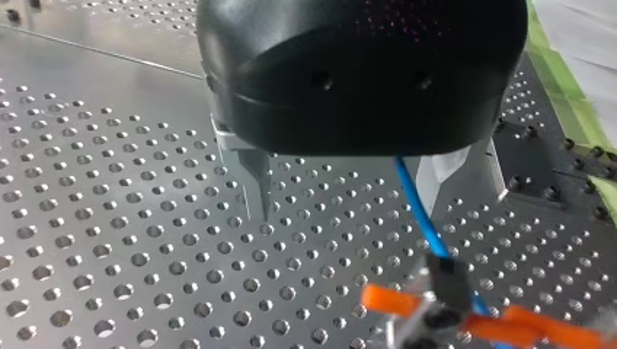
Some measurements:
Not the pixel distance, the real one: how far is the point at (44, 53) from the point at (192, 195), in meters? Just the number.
0.185
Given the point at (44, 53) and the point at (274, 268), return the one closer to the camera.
point at (274, 268)
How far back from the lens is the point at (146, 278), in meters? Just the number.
0.229
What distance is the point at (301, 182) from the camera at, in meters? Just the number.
0.303
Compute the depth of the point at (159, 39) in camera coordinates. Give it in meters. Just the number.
0.391
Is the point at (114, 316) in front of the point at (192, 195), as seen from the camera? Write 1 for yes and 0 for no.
1
